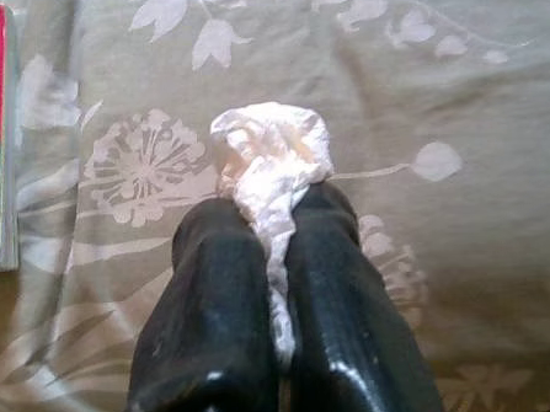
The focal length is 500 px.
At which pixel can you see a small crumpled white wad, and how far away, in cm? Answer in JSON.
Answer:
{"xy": [273, 155], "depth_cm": 9.4}

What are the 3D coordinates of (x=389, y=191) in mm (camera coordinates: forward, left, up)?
(249, -56, 7)

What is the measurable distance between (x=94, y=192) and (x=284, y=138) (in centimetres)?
17.3

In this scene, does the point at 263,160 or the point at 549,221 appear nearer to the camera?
the point at 263,160

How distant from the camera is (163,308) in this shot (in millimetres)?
64

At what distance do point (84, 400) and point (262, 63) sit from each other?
0.645 ft

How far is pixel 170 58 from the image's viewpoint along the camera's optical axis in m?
0.268

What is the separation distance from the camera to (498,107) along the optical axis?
0.260 metres

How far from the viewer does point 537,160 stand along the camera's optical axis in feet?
0.831

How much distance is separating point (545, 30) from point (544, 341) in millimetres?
164

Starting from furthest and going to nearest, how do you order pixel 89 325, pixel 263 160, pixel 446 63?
pixel 446 63
pixel 89 325
pixel 263 160

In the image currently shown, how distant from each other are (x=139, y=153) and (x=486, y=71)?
0.611 ft

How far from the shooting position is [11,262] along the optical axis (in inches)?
8.95

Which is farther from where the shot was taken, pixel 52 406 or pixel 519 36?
pixel 519 36

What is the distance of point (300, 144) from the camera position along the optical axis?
9.9 cm

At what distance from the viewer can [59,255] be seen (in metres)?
0.235

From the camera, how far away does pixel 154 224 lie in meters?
0.239

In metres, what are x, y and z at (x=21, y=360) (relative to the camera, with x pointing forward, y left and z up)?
(0.230, 0.122, -0.075)
